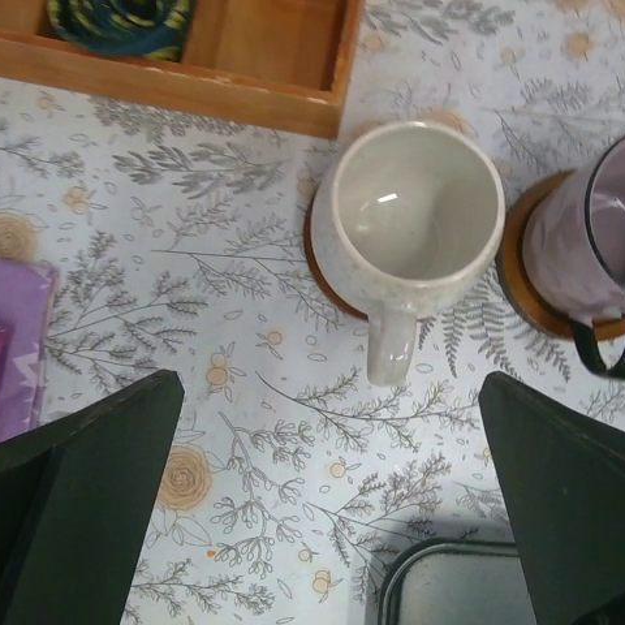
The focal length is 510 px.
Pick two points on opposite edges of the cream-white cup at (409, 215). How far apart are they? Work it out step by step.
Actual size ~ 9.4 cm
Edges: (346, 301), (467, 140)
Apparent size = sqrt((467 - 346)**2 + (301 - 140)**2) = 201 px
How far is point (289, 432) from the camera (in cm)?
30.9
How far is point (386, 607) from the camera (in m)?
0.293
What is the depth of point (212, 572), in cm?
30.2
